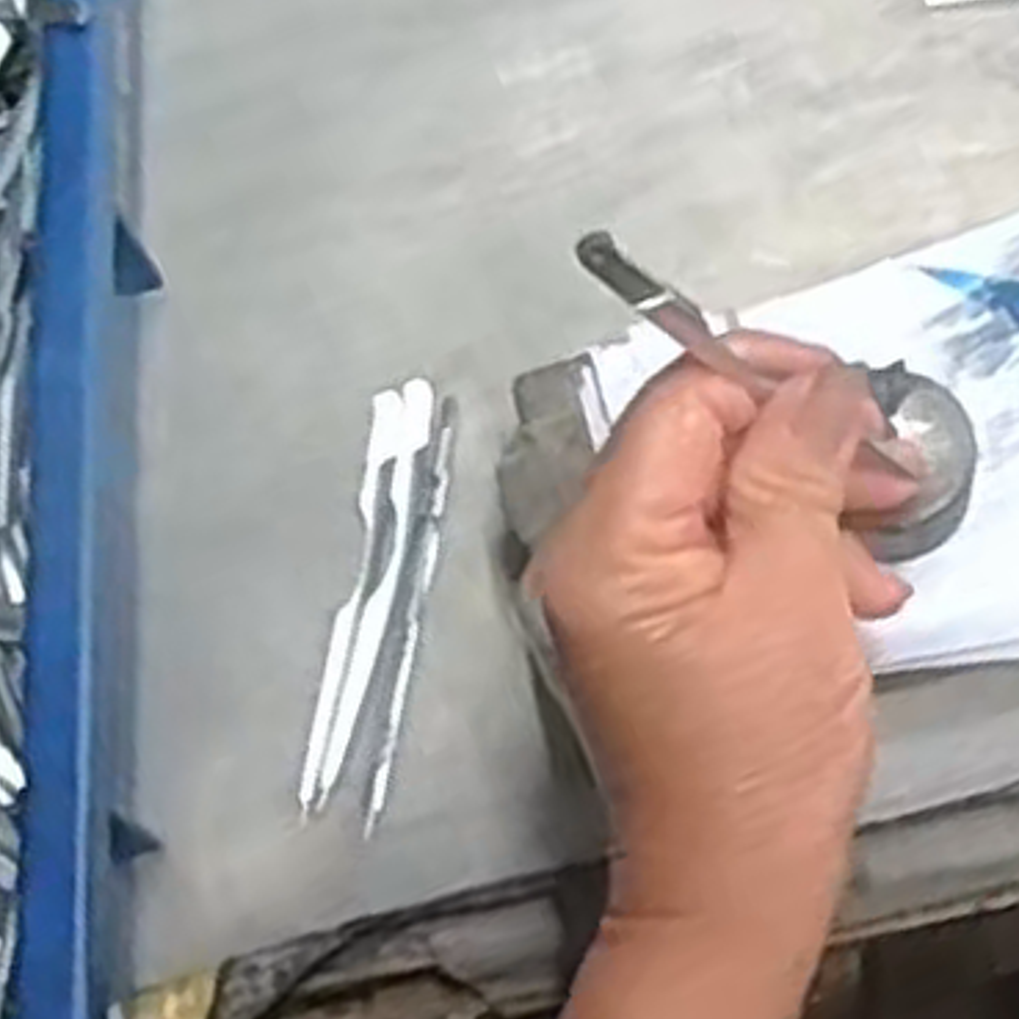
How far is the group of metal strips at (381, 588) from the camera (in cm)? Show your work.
Edge pixels: (426, 382), (342, 806)
True span ≈ 10.8 cm
Span in the image = √((426 − 342)² + (806 − 382)²) = 432 px
Focal length ≈ 1820 px
Distance from the camera = focal length × true span ÷ span in the image = 1820 × 10.8 ÷ 432 = 45.5 cm
